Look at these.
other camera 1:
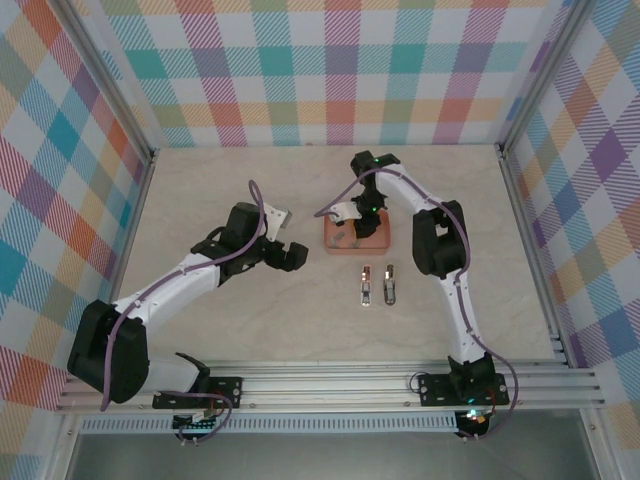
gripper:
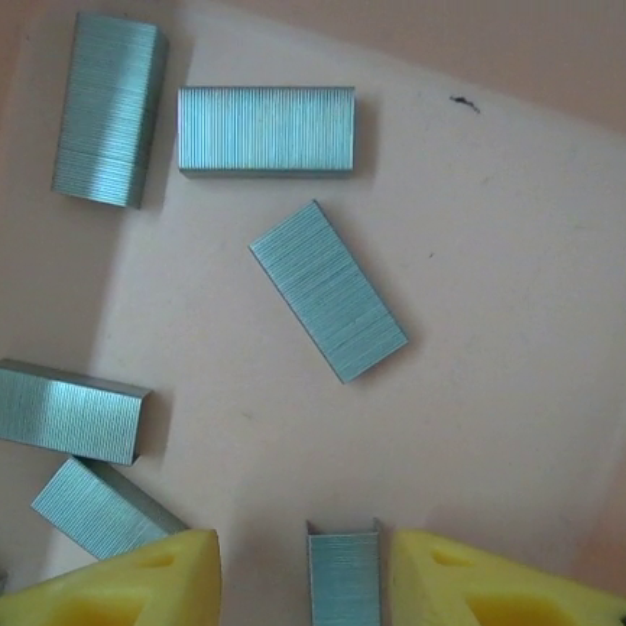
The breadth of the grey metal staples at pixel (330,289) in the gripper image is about 1.2 centimeters.
